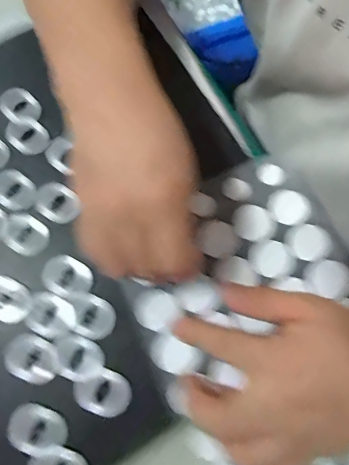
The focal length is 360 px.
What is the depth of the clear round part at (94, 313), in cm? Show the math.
Edge pixels: (68, 295), (112, 332)
Physical size ~ 4.2 cm
Size in the image = sqrt((112 - 68)**2 + (332 - 295)**2) = 57 px
Distance from the camera = focal length * physical size / size in the image = 360 * 4.2 / 57 = 26.5 cm
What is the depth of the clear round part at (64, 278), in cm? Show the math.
Edge pixels: (41, 276), (93, 276)
Physical size ~ 3.9 cm
Size in the image = 93 - 41 = 52 px
Distance from the camera = focal length * physical size / size in the image = 360 * 3.9 / 52 = 27.0 cm
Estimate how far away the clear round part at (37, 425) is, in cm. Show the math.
Edge pixels: (7, 429), (68, 430)
Physical size ~ 4.1 cm
Size in the image = sqrt((68 - 7)**2 + (430 - 429)**2) = 61 px
Distance from the camera = focal length * physical size / size in the image = 360 * 4.1 / 61 = 24.2 cm
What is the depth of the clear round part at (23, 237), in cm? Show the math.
Edge pixels: (3, 235), (50, 235)
Physical size ~ 3.6 cm
Size in the image = 50 - 3 = 47 px
Distance from the camera = focal length * physical size / size in the image = 360 * 3.6 / 47 = 27.6 cm
